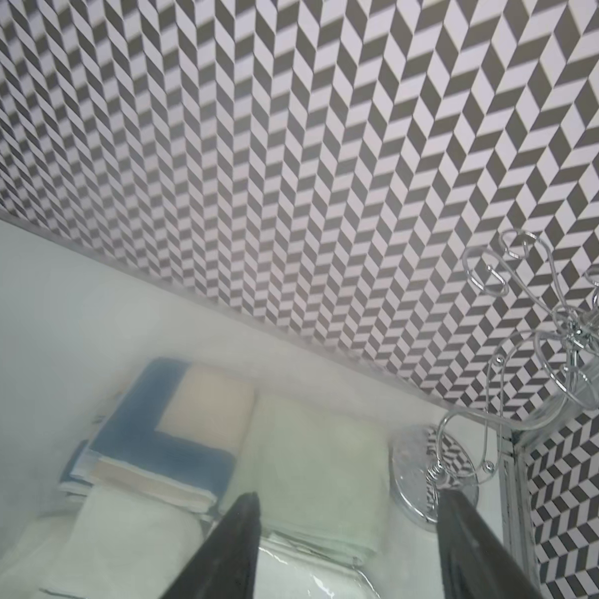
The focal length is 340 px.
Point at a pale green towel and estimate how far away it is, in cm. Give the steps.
Position in the image: (314, 466)
Edge pixels: (240, 451), (388, 504)
Size in pixels = sqrt((388 - 240)^2 + (504 - 451)^2) = 157 px
Physical size: about 21.2 cm
Depth = focal length * physical size / size in pixels = 340 * 21.2 / 157 = 45.9 cm
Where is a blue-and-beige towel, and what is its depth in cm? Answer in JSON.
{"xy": [164, 448], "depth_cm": 43.1}
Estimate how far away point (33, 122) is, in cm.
52.3
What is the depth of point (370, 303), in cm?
55.3
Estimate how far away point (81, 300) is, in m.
0.59
